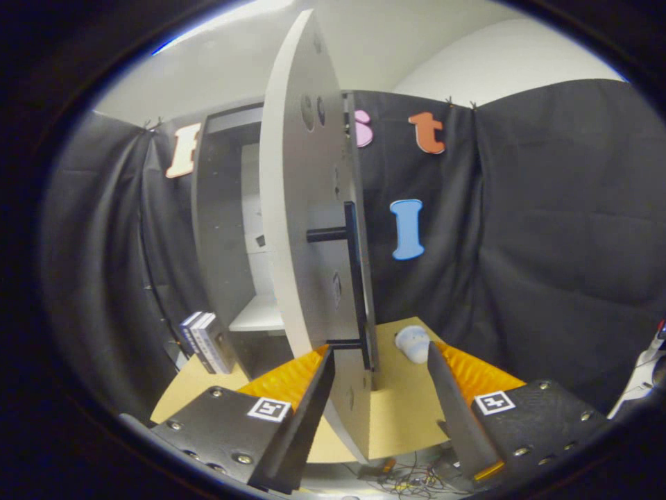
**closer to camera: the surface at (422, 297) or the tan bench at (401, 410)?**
tan bench at (401, 410)

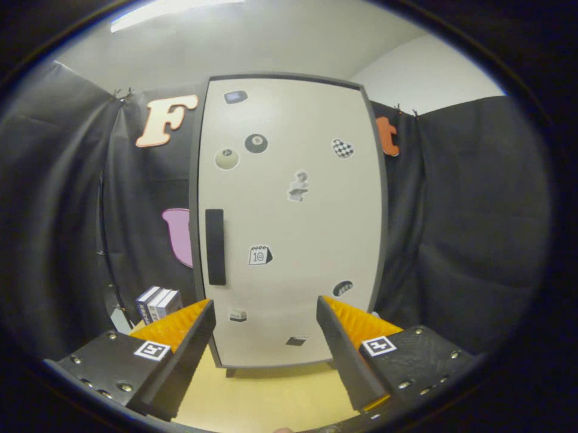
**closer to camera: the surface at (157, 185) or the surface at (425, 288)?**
surface at (157, 185)

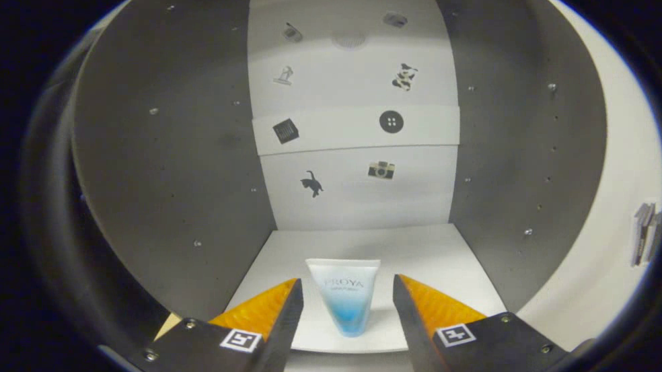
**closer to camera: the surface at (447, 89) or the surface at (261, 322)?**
surface at (261, 322)

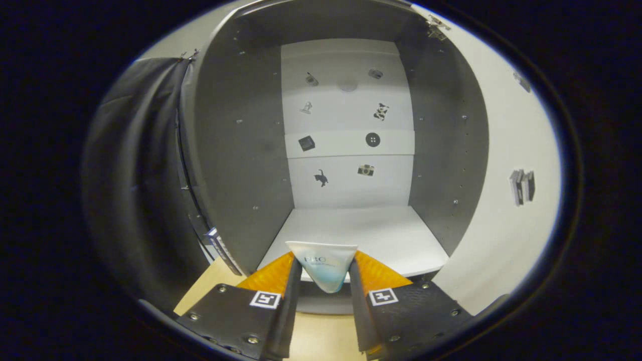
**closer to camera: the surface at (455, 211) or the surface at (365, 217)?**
surface at (455, 211)

